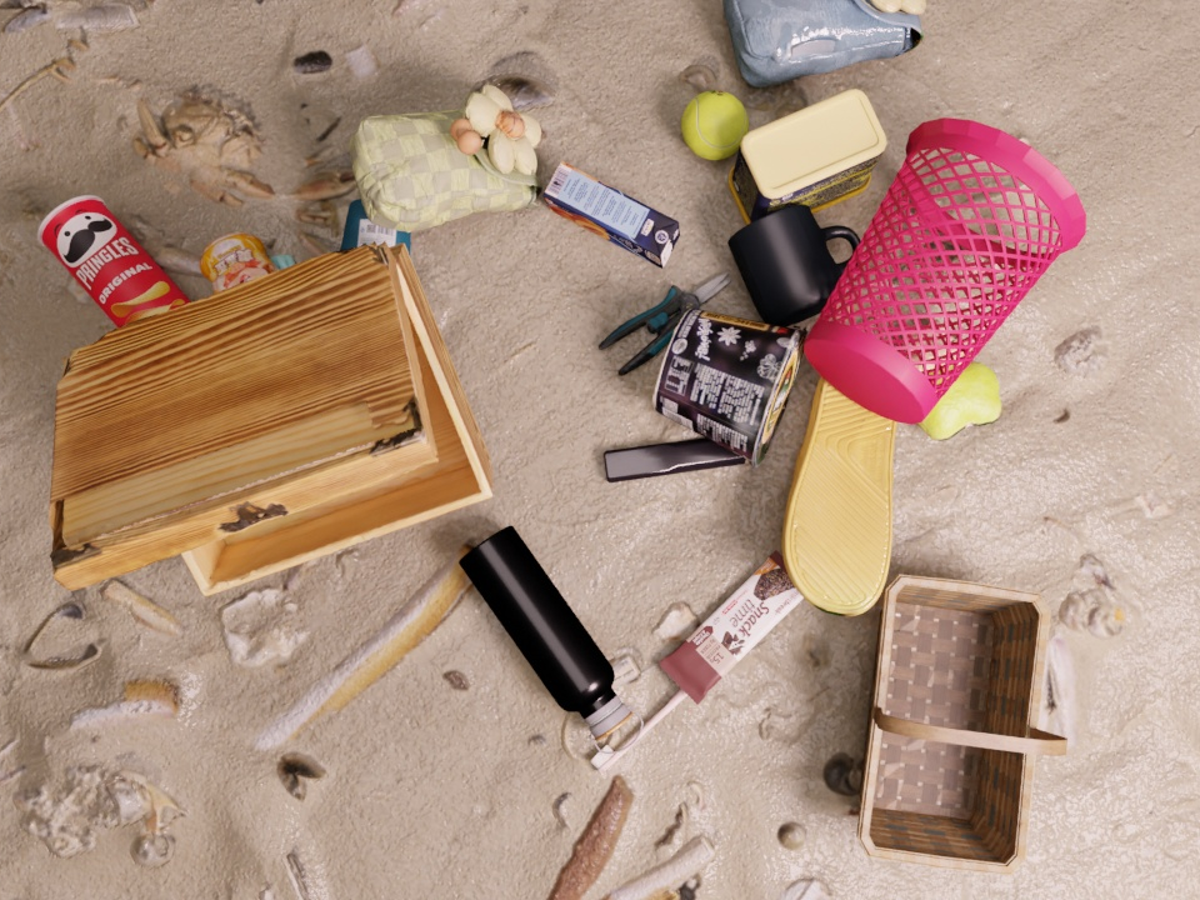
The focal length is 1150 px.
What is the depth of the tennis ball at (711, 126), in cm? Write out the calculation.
Edge pixels: (715, 90), (715, 161)
Actual span across the view ≈ 6.9 cm
Apparent span = 161 - 90 = 71 px
Distance from the camera = focal length × actual span / apparent span = 1150 × 6.9 / 71 = 111.8 cm
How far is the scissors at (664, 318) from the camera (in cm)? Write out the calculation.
Edge pixels: (620, 367), (724, 288)
Actual span across the view ≈ 12.7 cm
Apparent span = √((724 - 620)² + (367 - 288)²) = 131 px
Distance from the camera = focal length × actual span / apparent span = 1150 × 12.7 / 131 = 111.5 cm
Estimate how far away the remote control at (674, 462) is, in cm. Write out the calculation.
Edge pixels: (604, 475), (742, 456)
Actual span across the view ≈ 13.5 cm
Apparent span = √((742 - 604)² + (475 - 456)²) = 139 px
Distance from the camera = focal length × actual span / apparent span = 1150 × 13.5 / 139 = 111.7 cm
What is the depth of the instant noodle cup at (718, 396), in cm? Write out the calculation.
Edge pixels: (796, 328), (746, 462)
Actual span across the view ≈ 13.3 cm
Apparent span = √((796 - 746)² + (462 - 328)²) = 143 px
Distance from the camera = focal length × actual span / apparent span = 1150 × 13.3 / 143 = 107.0 cm
